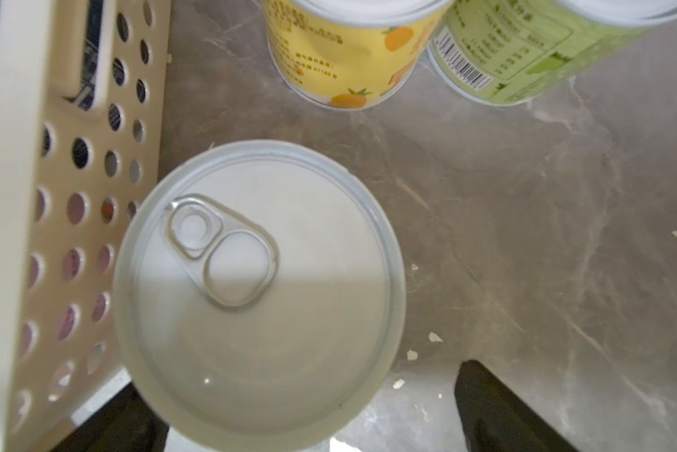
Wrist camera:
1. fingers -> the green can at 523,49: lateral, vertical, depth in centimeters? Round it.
8 centimetres to the right, then 9 centimetres up, then 6 centimetres forward.
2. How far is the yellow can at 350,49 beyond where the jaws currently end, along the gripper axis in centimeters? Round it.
5 centimetres.
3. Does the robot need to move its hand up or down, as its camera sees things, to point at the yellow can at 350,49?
Up.
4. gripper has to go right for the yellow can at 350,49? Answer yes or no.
Yes.
